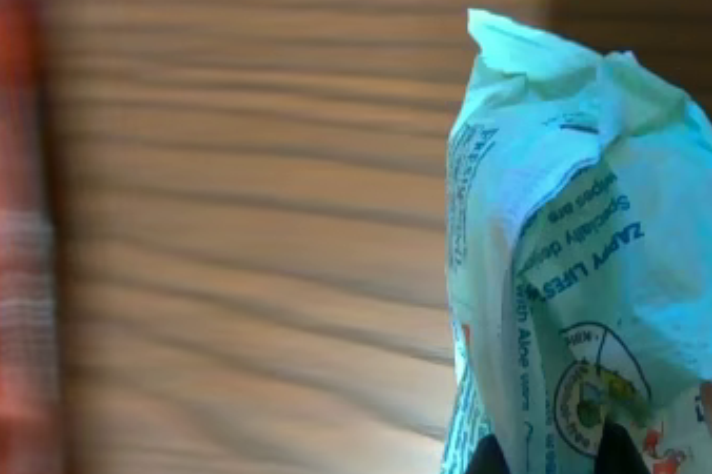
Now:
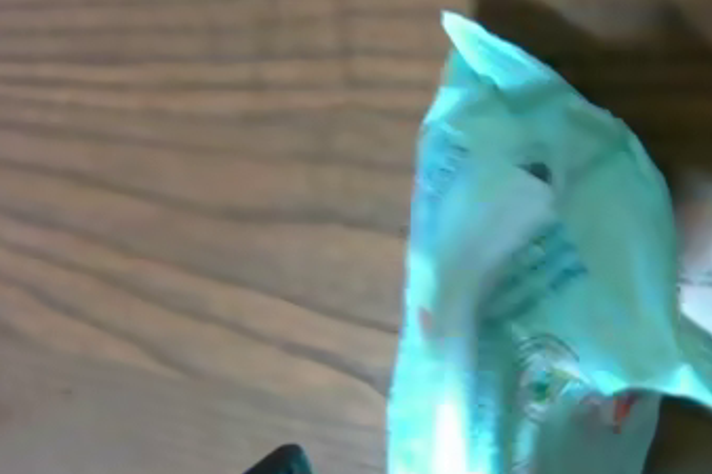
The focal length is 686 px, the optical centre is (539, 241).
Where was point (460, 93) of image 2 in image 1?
moved
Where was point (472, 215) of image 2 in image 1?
moved
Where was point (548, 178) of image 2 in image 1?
moved
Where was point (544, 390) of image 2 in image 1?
moved
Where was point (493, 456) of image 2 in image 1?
moved
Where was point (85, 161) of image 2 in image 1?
hidden
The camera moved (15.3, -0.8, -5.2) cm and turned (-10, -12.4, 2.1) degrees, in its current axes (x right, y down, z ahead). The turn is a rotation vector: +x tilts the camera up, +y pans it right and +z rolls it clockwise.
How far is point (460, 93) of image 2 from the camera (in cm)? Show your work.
Match in image 1: it moved, so can't triangulate
Depth ≈ 11.3 cm
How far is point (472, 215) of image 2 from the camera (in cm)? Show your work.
Match in image 1: it moved, so can't triangulate
Depth ≈ 10.4 cm
